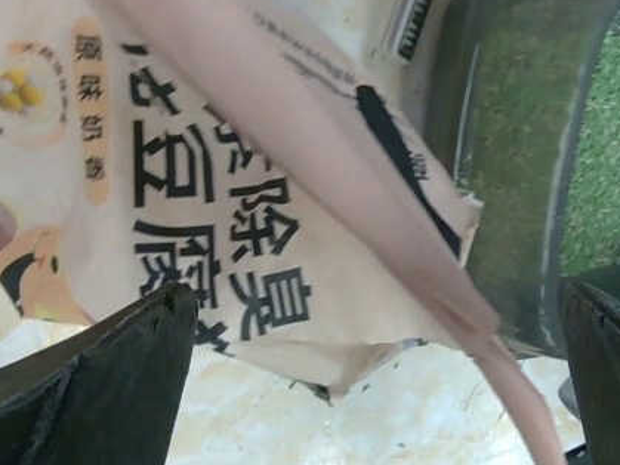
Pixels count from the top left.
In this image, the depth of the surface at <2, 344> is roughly 34.2 cm.
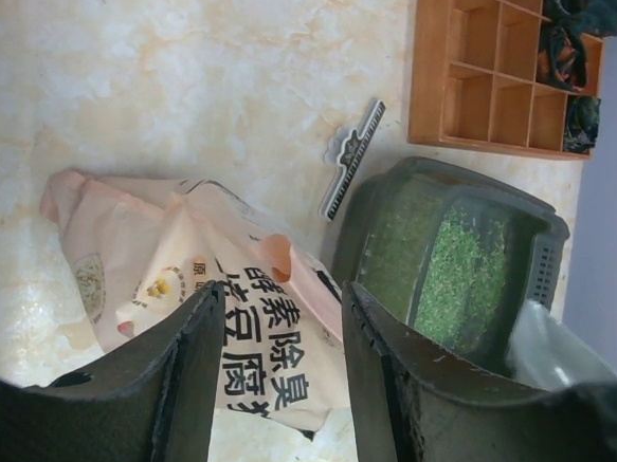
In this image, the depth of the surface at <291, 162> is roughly 47.0 cm.
